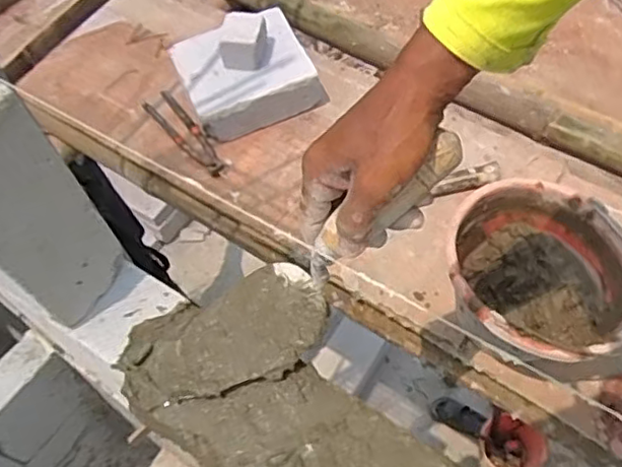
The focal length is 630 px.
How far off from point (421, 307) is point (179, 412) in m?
0.531

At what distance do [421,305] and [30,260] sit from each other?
0.615 metres

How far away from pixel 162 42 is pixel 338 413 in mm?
1028

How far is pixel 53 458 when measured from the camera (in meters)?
1.369

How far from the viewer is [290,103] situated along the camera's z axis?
1.094 meters

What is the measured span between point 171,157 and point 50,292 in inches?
26.17

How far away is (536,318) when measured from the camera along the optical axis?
847mm

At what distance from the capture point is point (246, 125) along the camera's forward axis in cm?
108.7

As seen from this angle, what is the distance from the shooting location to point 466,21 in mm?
351

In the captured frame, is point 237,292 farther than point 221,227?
No

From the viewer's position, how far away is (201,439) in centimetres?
45.5

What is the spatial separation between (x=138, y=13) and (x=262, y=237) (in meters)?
0.627

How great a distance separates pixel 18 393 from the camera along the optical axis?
117.7 cm

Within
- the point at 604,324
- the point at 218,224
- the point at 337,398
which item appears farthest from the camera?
the point at 218,224

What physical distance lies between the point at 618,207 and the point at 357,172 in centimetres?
76.2

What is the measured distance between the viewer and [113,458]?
1.591 meters

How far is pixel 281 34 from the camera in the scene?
3.706ft

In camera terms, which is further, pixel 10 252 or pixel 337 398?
pixel 337 398

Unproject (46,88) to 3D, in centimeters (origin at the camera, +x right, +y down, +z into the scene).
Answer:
(-52.0, -28.5, 127.7)

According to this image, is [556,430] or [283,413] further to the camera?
[556,430]

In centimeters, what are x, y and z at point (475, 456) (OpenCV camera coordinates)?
(69.2, 93.8, 264.1)

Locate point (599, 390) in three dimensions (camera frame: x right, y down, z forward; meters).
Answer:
(0.393, 0.214, 0.846)

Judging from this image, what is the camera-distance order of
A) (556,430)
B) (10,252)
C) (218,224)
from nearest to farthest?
(10,252) → (556,430) → (218,224)
